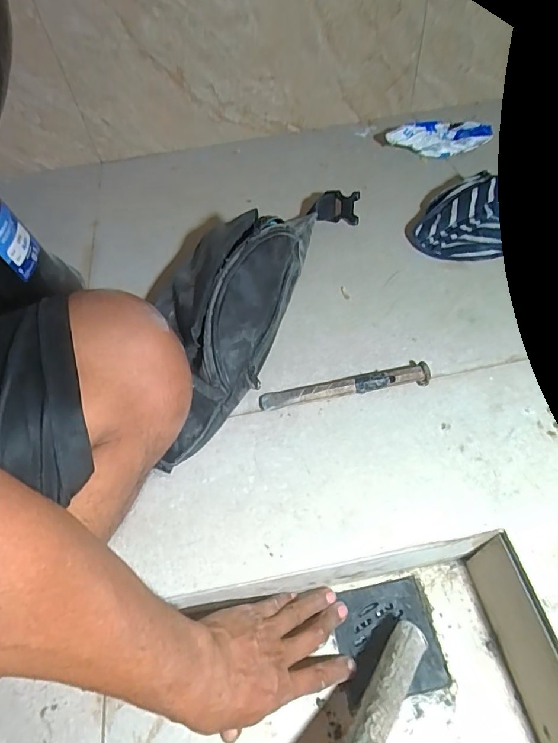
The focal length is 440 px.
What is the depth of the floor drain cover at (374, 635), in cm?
45.6
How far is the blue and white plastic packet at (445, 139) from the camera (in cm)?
75.9
